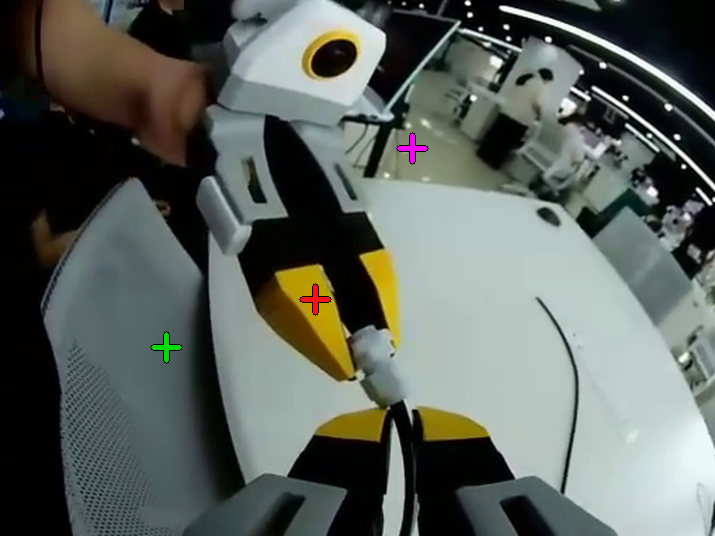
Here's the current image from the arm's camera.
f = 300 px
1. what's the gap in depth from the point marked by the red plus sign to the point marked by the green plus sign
approximately 14.8cm
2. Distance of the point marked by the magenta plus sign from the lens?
approximately 283.8cm
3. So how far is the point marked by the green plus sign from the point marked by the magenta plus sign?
approximately 299.2cm
